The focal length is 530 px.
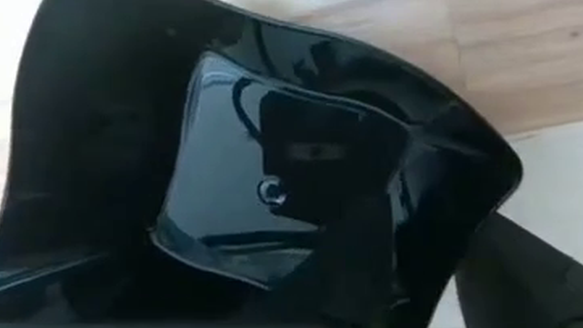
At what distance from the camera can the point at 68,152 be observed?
0.108 m

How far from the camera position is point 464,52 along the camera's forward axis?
111 mm

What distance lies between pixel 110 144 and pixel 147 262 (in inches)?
0.98

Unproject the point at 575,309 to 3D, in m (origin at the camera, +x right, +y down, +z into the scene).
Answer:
(0.034, 0.017, 0.059)

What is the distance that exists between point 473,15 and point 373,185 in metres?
0.043

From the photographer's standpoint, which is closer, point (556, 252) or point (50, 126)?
point (556, 252)

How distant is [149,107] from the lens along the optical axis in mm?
108

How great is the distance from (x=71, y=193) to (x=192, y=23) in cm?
4.0

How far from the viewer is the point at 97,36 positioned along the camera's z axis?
0.334ft

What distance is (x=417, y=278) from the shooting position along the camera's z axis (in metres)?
0.097

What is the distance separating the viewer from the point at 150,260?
4.49 inches

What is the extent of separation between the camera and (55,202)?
0.110m

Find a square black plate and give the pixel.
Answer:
(228, 157)

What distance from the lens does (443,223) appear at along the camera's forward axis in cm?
9.6

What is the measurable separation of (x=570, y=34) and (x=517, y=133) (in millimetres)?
24

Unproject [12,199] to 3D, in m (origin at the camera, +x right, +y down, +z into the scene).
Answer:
(-0.051, 0.006, 0.109)

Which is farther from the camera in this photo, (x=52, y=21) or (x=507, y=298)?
(x=52, y=21)
